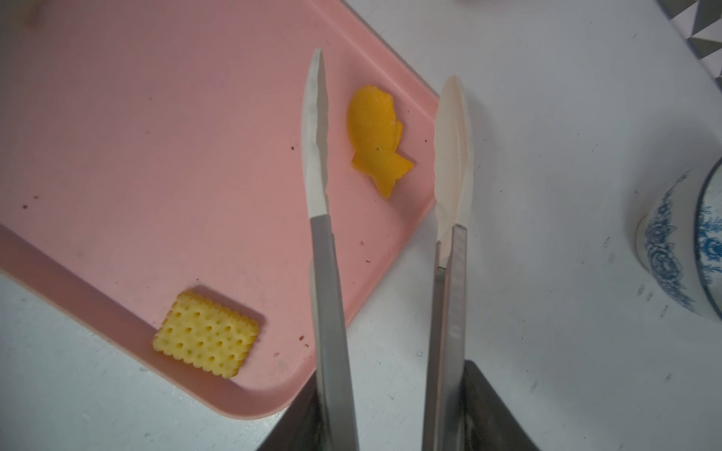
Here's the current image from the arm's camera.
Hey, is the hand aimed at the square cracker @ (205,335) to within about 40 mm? no
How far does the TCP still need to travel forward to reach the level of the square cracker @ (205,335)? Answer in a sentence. In the gripper's forward direction, the gap from the tips to the square cracker @ (205,335) measures 0.041 m.
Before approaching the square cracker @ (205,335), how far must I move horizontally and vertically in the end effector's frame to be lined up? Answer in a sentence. To line the gripper up with the square cracker @ (205,335) in its own frame, it should move 0.100 m left and 0.024 m down.
